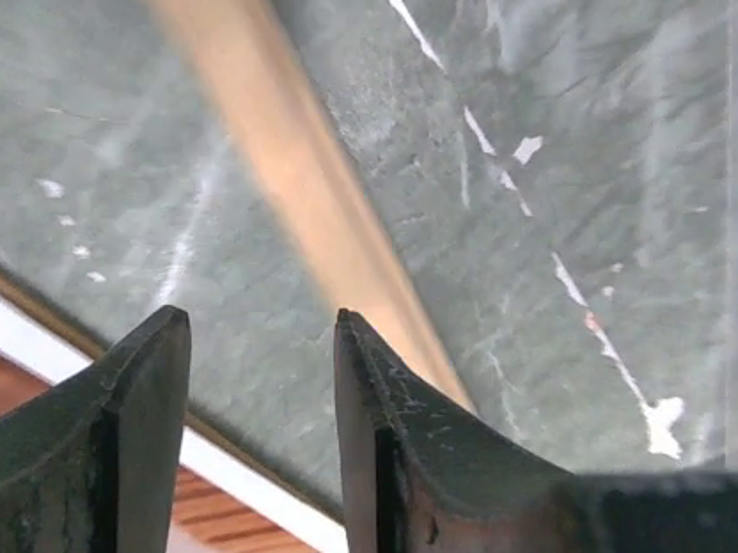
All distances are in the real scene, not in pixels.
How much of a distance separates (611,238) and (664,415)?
0.279 feet

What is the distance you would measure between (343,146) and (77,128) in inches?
2.72

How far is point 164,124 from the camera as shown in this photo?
0.190 m

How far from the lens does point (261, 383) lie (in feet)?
0.808

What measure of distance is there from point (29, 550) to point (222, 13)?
0.143 m

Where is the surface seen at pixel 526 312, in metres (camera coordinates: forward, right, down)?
(0.247, 0.048, 0.011)

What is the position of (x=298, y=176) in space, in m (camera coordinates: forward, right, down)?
(0.205, -0.019, -0.027)

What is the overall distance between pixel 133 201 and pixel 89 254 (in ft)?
0.071

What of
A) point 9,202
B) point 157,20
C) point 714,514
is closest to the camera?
point 714,514

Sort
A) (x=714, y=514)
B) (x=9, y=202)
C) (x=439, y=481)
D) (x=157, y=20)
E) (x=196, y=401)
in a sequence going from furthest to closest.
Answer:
(x=196, y=401), (x=9, y=202), (x=157, y=20), (x=439, y=481), (x=714, y=514)

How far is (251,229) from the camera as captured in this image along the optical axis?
8.37 inches

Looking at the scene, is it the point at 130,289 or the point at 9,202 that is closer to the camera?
the point at 9,202

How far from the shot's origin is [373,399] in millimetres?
101

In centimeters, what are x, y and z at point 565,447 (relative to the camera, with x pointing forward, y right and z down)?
(28.8, 7.0, 6.1)

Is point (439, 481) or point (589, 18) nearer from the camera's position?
point (439, 481)

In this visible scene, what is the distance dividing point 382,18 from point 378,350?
9.8 centimetres

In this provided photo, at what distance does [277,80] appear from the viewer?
0.189 meters

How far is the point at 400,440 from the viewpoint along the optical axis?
87 mm

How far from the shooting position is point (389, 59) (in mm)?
191

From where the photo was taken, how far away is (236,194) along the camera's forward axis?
20.5 cm

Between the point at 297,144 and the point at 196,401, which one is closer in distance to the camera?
the point at 297,144

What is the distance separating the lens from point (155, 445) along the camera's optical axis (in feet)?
0.384

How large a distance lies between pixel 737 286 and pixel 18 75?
0.223 metres
